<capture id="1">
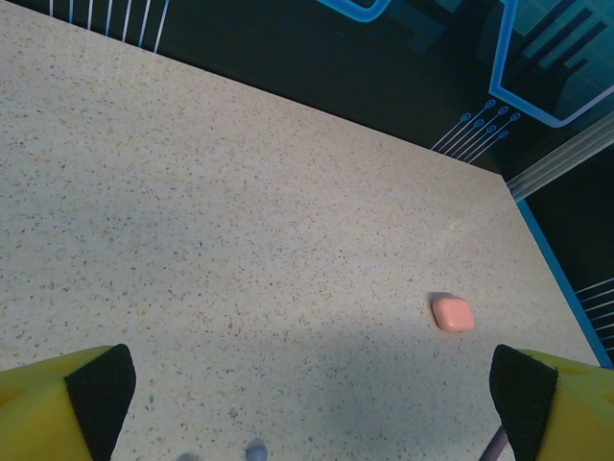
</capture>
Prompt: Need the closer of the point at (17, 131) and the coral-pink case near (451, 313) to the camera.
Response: The point at (17, 131) is nearer.

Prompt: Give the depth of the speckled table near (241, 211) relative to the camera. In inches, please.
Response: The speckled table near (241, 211) sits about 16.0 in away.

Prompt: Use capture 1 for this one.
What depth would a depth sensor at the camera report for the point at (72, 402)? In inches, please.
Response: 2.9 in or so.

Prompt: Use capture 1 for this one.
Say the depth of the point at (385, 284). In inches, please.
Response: The camera is 18.1 in from the point at (385, 284).

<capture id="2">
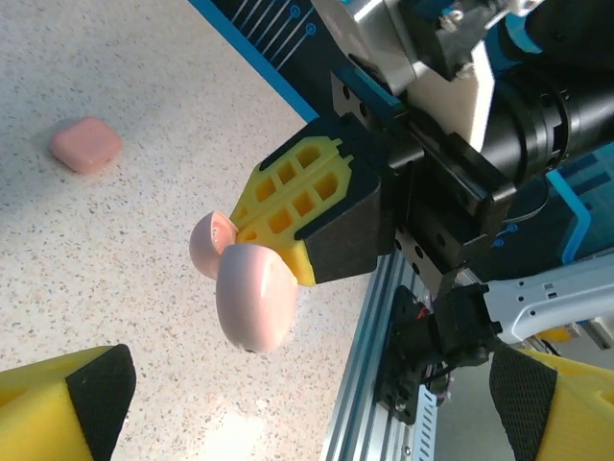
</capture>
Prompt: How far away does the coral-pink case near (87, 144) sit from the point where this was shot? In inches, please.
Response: Around 13.4 in.

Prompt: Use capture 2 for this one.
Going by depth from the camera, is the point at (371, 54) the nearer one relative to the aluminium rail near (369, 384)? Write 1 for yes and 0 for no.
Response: 1

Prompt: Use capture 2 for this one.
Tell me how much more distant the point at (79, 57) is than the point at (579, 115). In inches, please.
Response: Roughly 9.5 in.

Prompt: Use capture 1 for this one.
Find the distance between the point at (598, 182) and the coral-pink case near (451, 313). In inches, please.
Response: That's roughly 20.1 in.

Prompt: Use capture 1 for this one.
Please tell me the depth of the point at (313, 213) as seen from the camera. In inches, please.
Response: About 18.2 in from the camera.

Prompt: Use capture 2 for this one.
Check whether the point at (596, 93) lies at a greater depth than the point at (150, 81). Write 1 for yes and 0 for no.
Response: 0

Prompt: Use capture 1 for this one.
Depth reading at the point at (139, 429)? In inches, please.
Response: That's 10.3 in.

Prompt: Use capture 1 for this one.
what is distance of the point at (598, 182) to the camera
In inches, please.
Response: Maybe 28.5 in.

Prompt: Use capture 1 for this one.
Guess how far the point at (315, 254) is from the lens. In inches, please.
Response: 16.9 in.

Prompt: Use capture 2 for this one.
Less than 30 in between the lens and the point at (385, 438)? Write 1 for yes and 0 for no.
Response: 1

